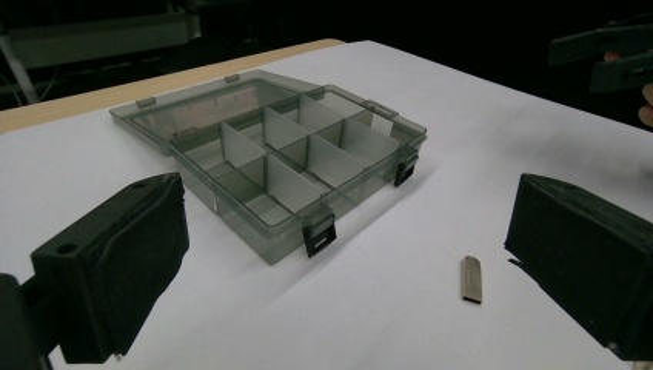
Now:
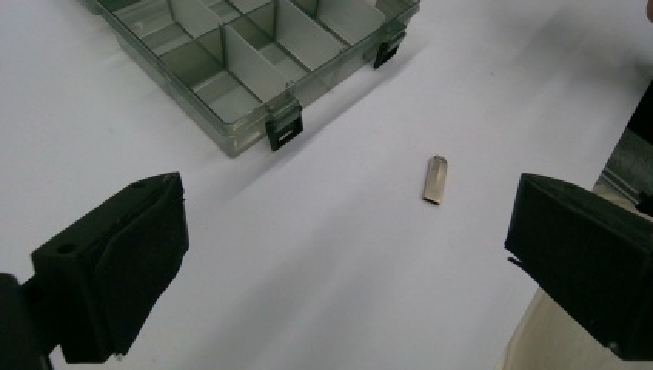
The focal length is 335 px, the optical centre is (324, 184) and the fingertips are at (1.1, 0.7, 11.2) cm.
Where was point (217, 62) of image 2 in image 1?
[259, 187]
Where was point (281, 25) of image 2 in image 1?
[312, 156]
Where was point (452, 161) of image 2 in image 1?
[484, 261]
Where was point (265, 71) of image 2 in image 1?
[302, 186]
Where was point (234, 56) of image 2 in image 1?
[274, 179]
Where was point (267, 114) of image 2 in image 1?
[304, 220]
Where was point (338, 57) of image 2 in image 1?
[363, 173]
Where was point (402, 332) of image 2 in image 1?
out of view
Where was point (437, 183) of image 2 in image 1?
[474, 281]
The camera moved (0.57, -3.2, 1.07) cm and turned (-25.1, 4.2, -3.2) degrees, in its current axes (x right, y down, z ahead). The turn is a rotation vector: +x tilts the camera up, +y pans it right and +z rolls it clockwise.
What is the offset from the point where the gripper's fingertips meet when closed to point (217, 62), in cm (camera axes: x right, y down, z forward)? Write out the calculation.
Same point in image 1: (259, 187)
Lens distortion: small
Without the rotation = (259, 187) rotated by (25.1, -4.2, 3.2) degrees = (229, 24)
Parallax in y = 24 - 62 = -38 px
Pixels from centre = 24 - 184 = -160 px
Depth = (focal length · move down - pixels from centre · move ahead) / parallax = (335 · (-3.2) - (-160) · 1.07) / (-38) = (-1072 - (-171.2)) / (-38) = -900.8 / (-38) = 23.7 cm
Right of the camera = (x - centre x) · depth / focal length = (217 - 324) · 23.7 / 335 = -7.6 cm
Down from the camera = (y - centre y) · depth / focal length = (62 - 184) · 23.7 / 335 = -8.6 cm
Offset = (right, down, depth) - fingertips = (-7.6, -8.6, 23.7) - (1.1, 0.7, 11.2) = (-8.7, -9.3, 12.5) cm
Is that point where the fingertips would close? no
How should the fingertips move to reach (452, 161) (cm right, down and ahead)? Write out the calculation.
Same point in image 1: (484, 261)
Lens distortion: small
Without the rotation = (484, 261) rotated by (25.1, -4.2, 3.2) degrees = (453, 120)
Parallax in y = 120 - 161 = -41 px
Pixels from centre = 120 - 184 = -64 px
Depth = (focal length · move down - pixels from centre · move ahead) / parallax = (335 · (-3.2) - (-64) · 1.07) / (-41) = (-1072 - (-68.48)) / (-41) = -1003.52 / (-41) = 24.5 cm
Right of the camera = (x - centre x) · depth / focal length = (452 - 324) · 24.5 / 335 = 9.4 cm
Down from the camera = (y - centre y) · depth / focal length = (161 - 184) · 24.5 / 335 = -1.7 cm
Offset = (right, down, depth) - fingertips = (9.4, -1.7, 24.5) - (1.1, 0.7, 11.2) = (8.3, -2.4, 13.3) cm
Is that point where the fingertips would close? no
